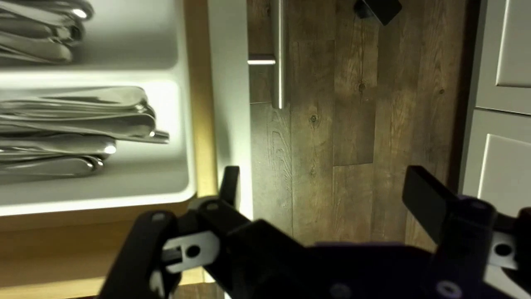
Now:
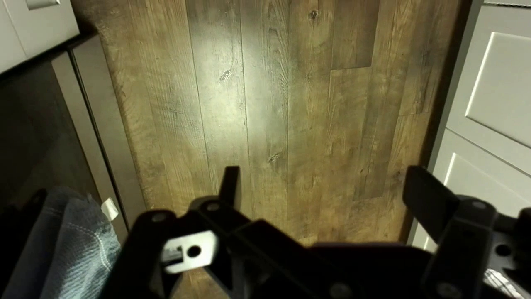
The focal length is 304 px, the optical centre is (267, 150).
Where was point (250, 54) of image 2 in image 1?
[255, 153]
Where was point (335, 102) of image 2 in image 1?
[340, 196]
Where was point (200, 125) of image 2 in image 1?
hidden
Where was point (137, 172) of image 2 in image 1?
hidden
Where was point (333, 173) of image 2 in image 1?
hidden
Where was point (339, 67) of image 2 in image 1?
[341, 164]
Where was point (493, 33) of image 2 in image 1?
[488, 136]
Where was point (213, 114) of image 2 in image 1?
hidden
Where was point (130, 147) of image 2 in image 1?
hidden
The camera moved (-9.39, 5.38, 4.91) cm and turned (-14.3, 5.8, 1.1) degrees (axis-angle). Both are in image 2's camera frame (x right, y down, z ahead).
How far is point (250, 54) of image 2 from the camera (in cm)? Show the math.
In image 1: (255, 153)
Lens distortion: small
With the camera's turn undone = (255, 153) rotated by (14.3, -5.8, -1.1) degrees = (222, 76)
Shift in x = 222 - 250 = -28 px
Pixels from centre = 222 - 267 = -45 px
Depth = (focal length · move right - pixels from centre · move ahead) / shift = (304 · (-9.39) - (-45) · 4.91) / (-28) = (-2854.56 - (-220.95)) / (-28) = -2633.61 / (-28) = 94.1 cm
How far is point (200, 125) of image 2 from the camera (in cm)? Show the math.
In image 1: hidden, so can't triangulate
Estimated depth ≈ 101.6 cm
